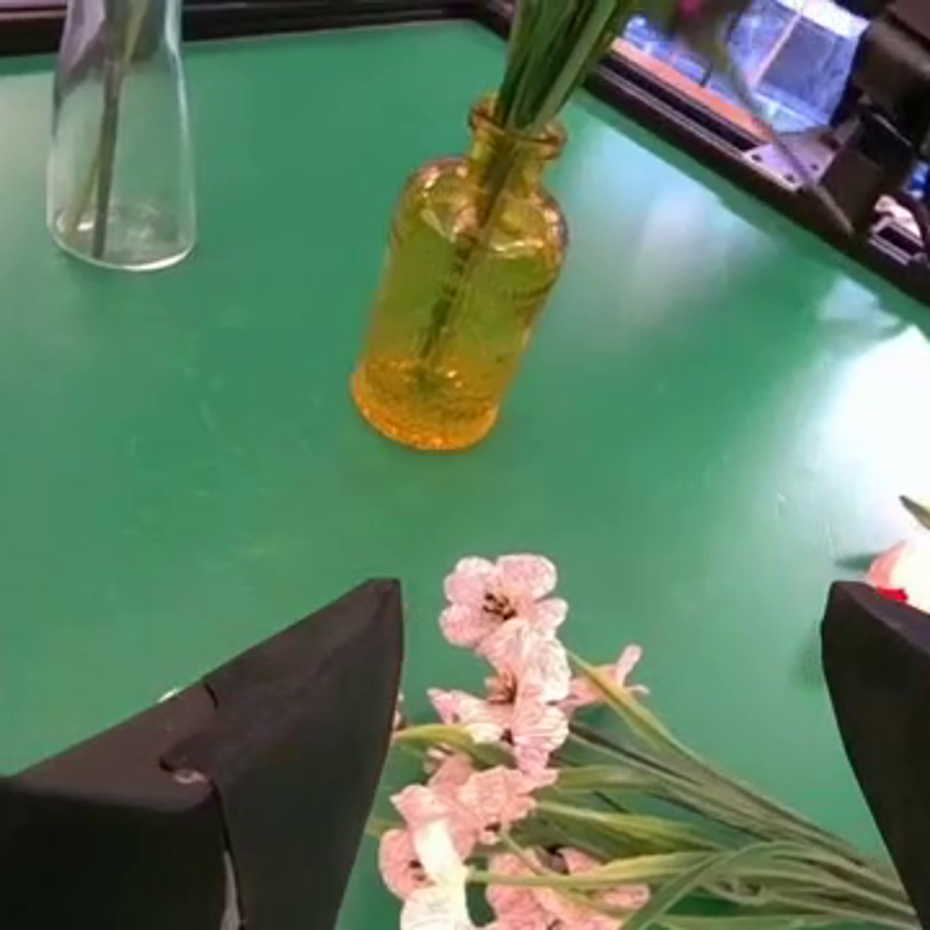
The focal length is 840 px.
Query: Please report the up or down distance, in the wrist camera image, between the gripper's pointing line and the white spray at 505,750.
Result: 75 mm down
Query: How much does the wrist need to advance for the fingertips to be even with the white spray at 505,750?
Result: 69 mm
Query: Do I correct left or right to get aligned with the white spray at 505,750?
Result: Left
